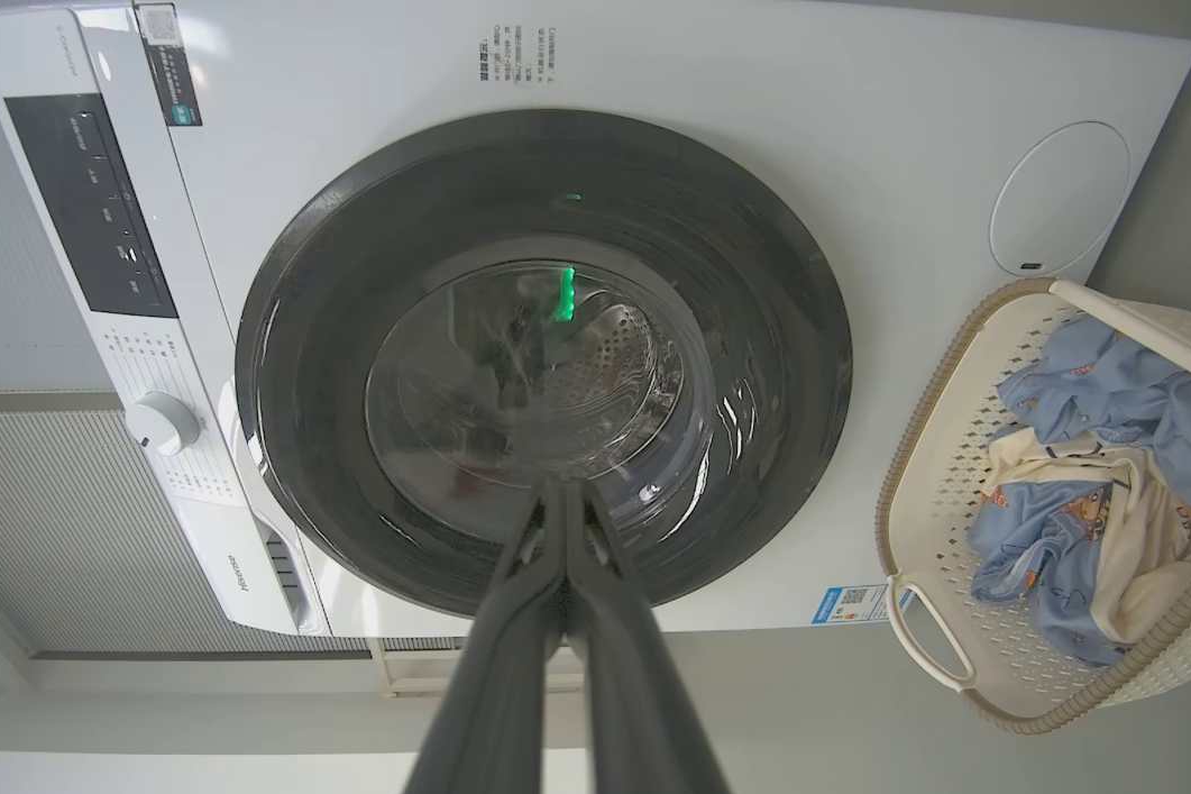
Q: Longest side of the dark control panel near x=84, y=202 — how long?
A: 146 millimeters
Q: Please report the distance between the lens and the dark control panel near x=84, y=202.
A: 359 millimeters
